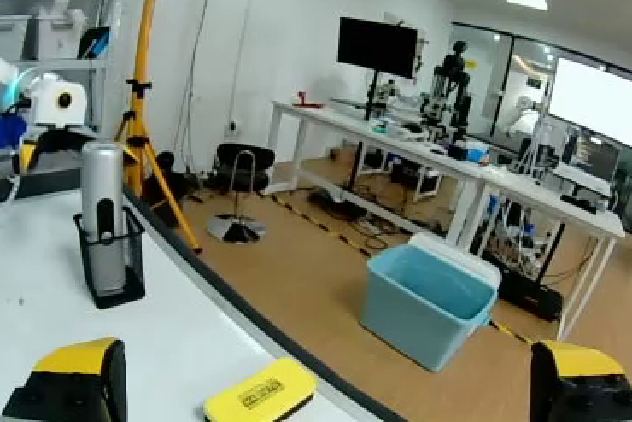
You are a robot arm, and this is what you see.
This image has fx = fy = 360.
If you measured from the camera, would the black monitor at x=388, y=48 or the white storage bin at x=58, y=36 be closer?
white storage bin
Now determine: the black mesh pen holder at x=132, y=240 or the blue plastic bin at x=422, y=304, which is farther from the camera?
blue plastic bin
